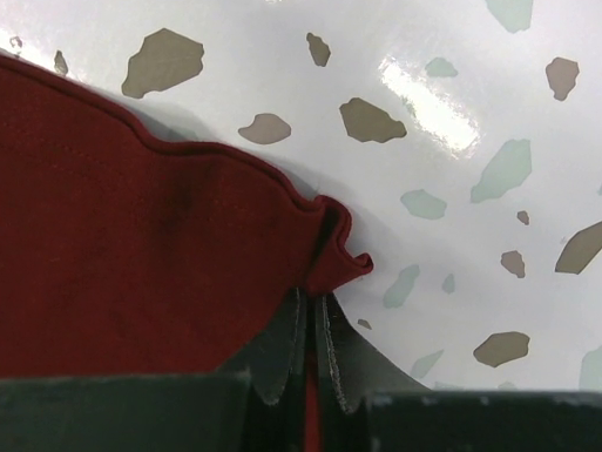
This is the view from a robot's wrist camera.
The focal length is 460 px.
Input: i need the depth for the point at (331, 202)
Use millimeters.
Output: about 138 mm
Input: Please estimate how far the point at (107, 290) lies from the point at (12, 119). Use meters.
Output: about 0.058 m
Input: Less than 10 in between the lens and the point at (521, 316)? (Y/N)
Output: Y
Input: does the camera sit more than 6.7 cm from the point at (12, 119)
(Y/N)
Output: Y
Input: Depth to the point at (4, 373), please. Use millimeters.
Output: about 168 mm
